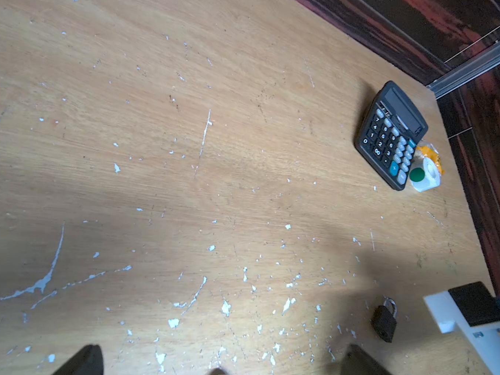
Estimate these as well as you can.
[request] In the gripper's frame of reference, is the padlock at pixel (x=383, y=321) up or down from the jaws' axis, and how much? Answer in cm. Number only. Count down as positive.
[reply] 16.0
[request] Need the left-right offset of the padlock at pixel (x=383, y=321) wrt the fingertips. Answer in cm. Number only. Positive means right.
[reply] 20.9
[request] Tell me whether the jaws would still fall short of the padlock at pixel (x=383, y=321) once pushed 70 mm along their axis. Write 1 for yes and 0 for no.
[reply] 1
